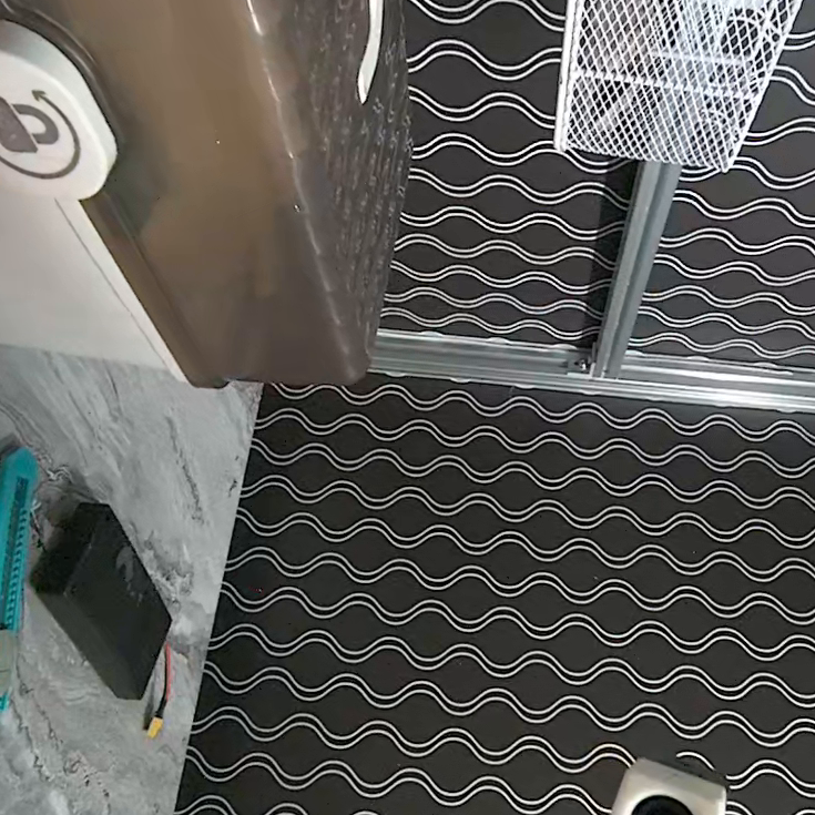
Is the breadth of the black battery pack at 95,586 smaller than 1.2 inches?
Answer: No.
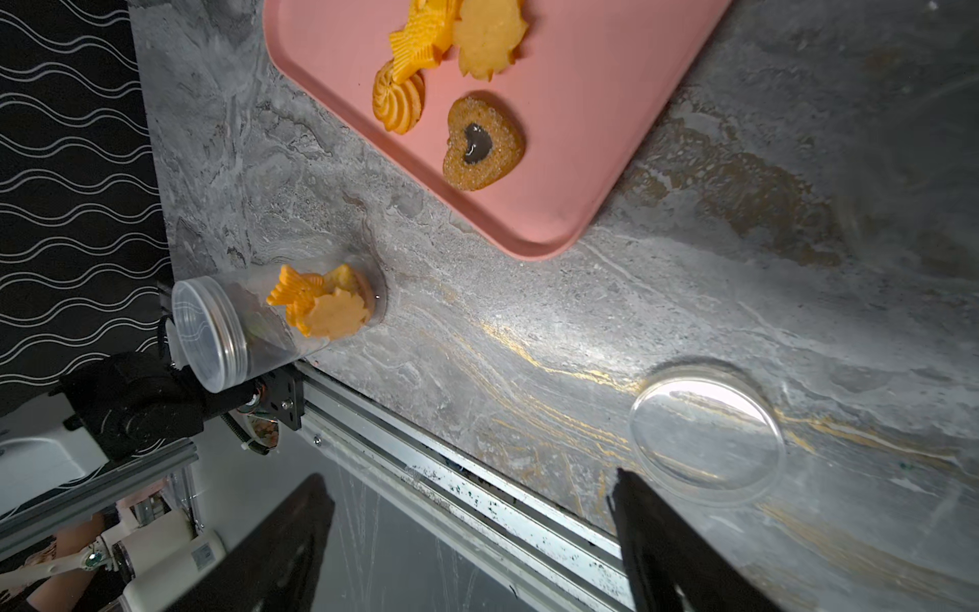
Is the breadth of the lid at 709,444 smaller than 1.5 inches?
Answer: No.
